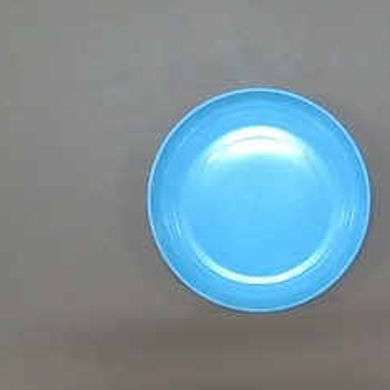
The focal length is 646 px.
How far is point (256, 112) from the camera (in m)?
0.571
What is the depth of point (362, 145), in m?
0.588
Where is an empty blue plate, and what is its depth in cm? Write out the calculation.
Position in the image: (259, 201)
Edge pixels: (146, 200), (372, 200)
Apparent size = 372 - 146 = 226 px
Real size: about 20.0 cm
Distance = focal length * real size / apparent size = 646 * 20.0 / 226 = 57.2 cm
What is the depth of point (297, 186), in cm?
58.7
